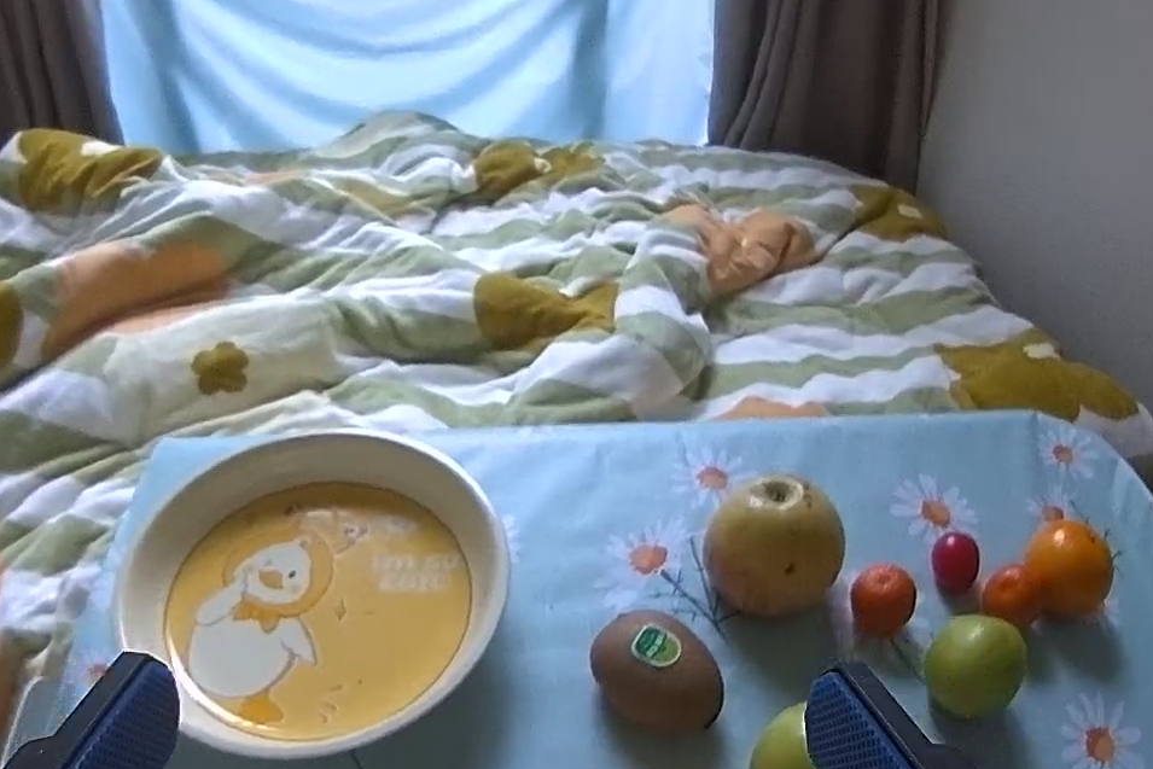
If a pan meant to centre the cream oval dish @ x=316, y=589 went the wrong way, which edge of the view would the cream oval dish @ x=316, y=589 drift toward, right or left?

left

After flipping this image so left swaps with right, is the cream oval dish @ x=316, y=589 on the right or left?

right

